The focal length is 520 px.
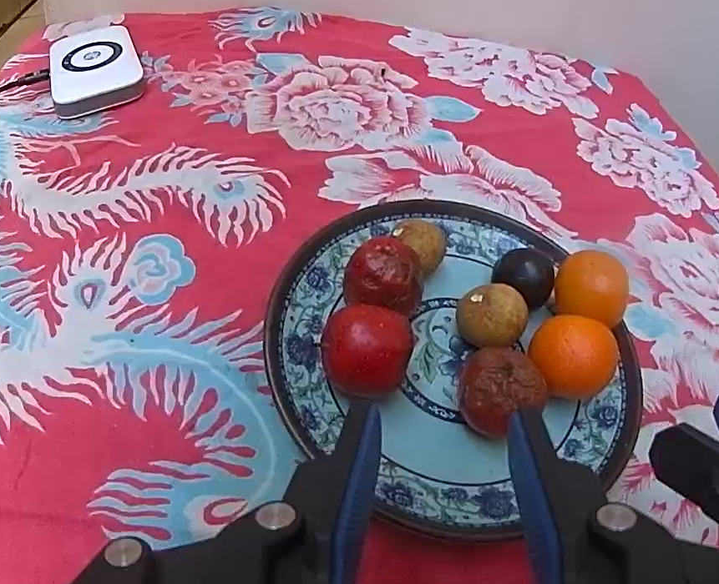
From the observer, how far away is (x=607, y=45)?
405 millimetres

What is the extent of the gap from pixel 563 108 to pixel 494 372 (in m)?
0.28

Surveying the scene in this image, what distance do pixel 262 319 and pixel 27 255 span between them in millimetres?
117

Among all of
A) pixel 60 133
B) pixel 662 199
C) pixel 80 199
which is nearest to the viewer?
pixel 80 199

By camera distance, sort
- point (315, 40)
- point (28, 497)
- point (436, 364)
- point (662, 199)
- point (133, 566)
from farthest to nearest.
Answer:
point (315, 40) → point (662, 199) → point (436, 364) → point (28, 497) → point (133, 566)

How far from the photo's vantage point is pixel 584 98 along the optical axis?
370 mm

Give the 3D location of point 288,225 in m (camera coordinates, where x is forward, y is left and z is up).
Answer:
(0.230, 0.033, 0.030)

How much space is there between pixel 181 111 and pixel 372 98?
0.12m

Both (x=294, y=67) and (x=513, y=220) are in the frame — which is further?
(x=294, y=67)

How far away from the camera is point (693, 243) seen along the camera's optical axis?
274mm

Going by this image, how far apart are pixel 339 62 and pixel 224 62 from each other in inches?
3.12

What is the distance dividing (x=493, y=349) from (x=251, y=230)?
0.12 metres

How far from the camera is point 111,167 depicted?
0.767 ft

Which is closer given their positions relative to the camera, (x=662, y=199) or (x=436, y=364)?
(x=436, y=364)

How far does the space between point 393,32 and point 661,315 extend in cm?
29.7

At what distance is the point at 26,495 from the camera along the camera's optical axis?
0.14m

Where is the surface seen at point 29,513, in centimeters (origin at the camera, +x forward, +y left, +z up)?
(13.4, 11.4, -7.3)

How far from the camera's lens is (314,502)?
0.280 ft

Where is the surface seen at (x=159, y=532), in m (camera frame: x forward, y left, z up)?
(0.141, 0.066, -0.075)

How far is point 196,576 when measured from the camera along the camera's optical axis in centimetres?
7.1

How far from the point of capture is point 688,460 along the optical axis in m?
0.11

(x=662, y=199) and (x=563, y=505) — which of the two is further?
(x=662, y=199)

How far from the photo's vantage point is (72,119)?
256 millimetres
